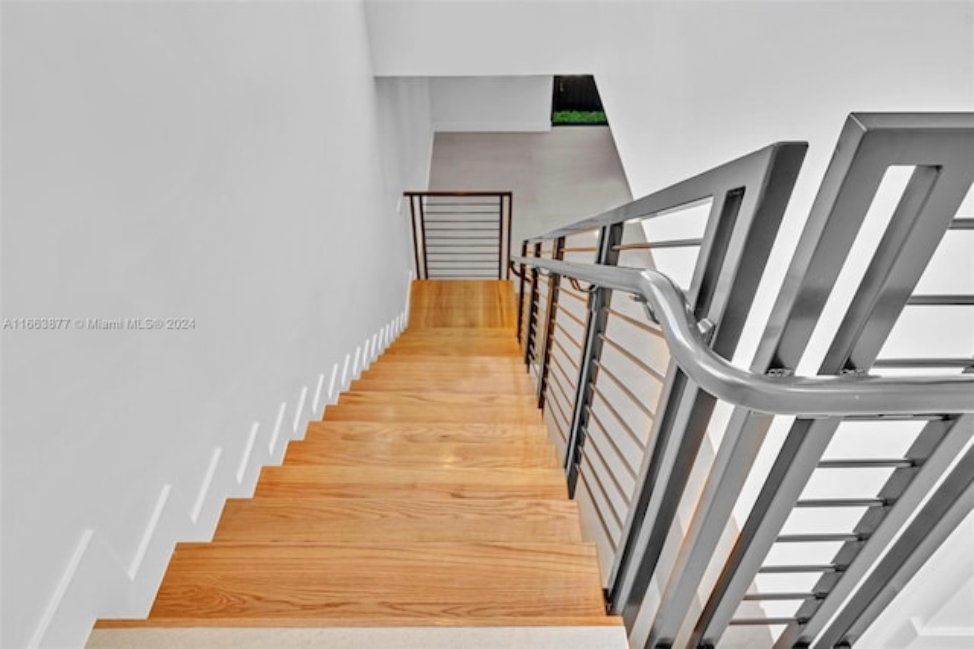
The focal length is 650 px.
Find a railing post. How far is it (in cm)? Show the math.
Position in the image: (589, 354)
Opposite edges: (568, 494), (617, 223)
Apparent span = √((617 - 568)² + (494 - 223)²) = 275 px
Actual span ≈ 81.8 cm
Depth = focal length × actual span / apparent span = 650 × 81.8 / 275 = 193.3 cm
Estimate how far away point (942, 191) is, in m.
0.812
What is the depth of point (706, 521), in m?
1.136
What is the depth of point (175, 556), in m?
1.555
